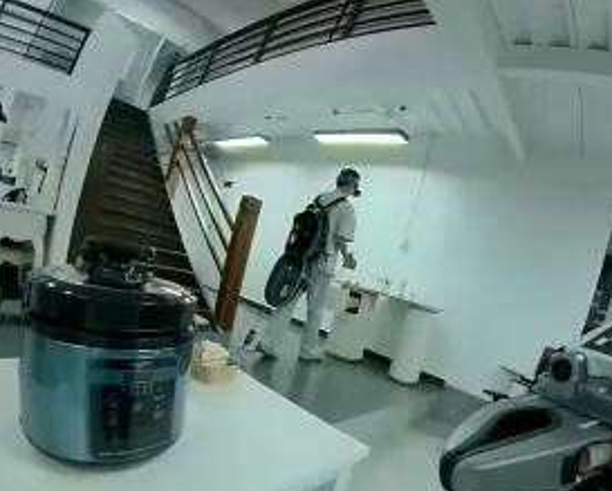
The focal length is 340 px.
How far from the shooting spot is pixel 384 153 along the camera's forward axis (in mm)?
4059

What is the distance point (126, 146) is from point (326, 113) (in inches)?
104.10

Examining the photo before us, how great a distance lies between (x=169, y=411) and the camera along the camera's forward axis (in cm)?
42.3

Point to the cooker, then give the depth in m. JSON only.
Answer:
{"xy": [106, 368], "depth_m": 0.366}

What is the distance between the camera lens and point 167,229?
13.243ft

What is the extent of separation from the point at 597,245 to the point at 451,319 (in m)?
1.542

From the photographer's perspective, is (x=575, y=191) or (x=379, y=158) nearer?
(x=575, y=191)

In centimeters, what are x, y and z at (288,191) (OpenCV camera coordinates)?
(-25.1, -74.0, 490.8)

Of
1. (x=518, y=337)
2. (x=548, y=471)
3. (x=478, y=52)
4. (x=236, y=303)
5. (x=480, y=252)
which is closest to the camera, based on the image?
(x=548, y=471)

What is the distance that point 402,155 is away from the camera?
3.893 m

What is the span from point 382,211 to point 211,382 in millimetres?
3338

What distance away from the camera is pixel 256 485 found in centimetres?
42.9

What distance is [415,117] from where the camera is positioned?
138.46 inches

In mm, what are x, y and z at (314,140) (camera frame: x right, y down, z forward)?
(93, -1448, 4851)

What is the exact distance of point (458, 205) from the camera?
3292 mm

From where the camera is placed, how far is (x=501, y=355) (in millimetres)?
2613

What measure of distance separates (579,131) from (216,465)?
3359 mm

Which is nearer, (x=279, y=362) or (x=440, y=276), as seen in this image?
(x=279, y=362)
